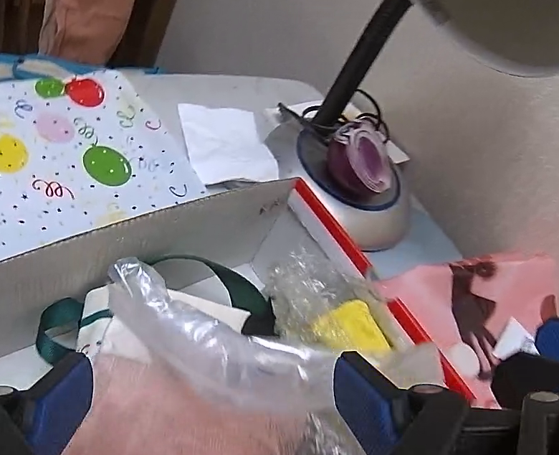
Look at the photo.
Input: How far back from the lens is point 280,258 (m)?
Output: 0.42 metres.
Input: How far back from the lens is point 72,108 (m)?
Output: 0.49 metres.
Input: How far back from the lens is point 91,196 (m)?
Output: 0.43 metres.
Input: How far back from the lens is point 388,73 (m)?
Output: 0.68 metres.
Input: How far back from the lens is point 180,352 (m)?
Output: 0.24 metres.
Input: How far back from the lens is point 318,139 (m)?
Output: 0.54 metres.
